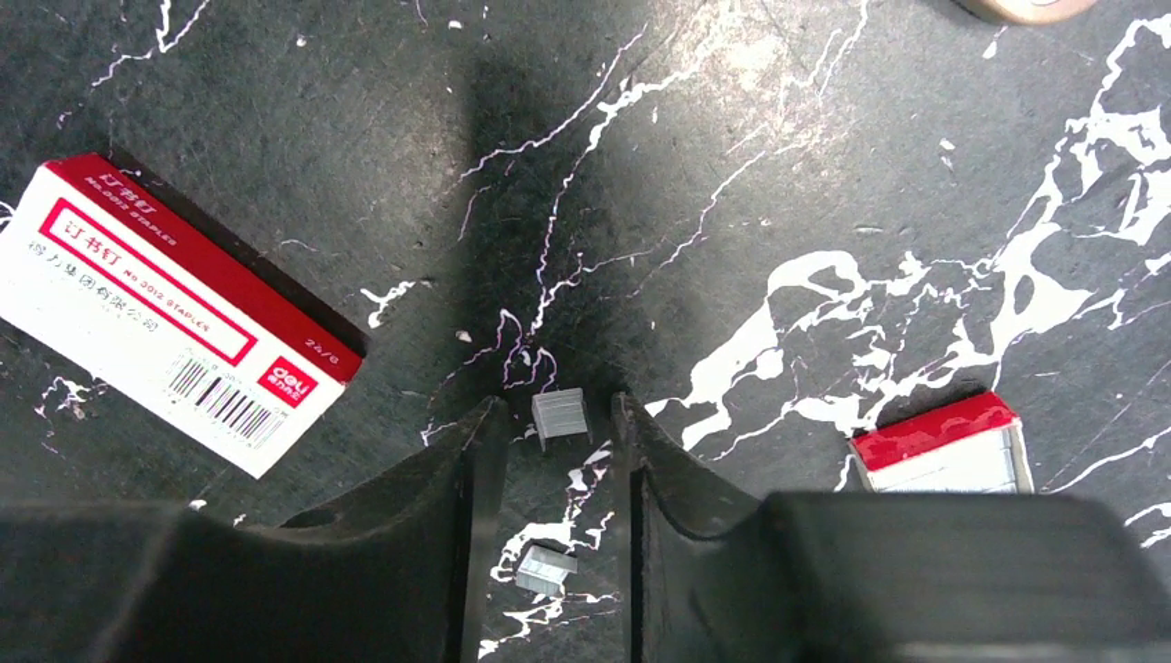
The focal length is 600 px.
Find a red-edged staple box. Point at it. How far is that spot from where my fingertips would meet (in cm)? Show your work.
Where the fingertips would meet: pixel (554, 408), depth ≈ 14.9 cm
Red-edged staple box: pixel (127, 293), depth ≈ 12.0 cm
Forward = object depth − fingertip depth = 12.0 − 14.9 = -2.9 cm
Right of the fingertips ≈ -8.5 cm
Down from the fingertips ≈ -2.6 cm
Total distance = √(forward² + right² + down²) = √((-2.9)² + (-8.5)² + (-2.6)²) = 9.3 cm
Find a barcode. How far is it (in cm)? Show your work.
Pixel: (200, 386)
Edge pixels: (173, 365), (269, 434)
Apparent span = √((269 − 173)² + (434 − 365)²) = 118 px
True span ≈ 2.5 cm
Distance = focal length × true span / apparent span = 600 × 2.5 / 118 = 12.7 cm
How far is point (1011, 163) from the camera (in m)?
0.123
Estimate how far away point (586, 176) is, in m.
0.124
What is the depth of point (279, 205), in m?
0.127
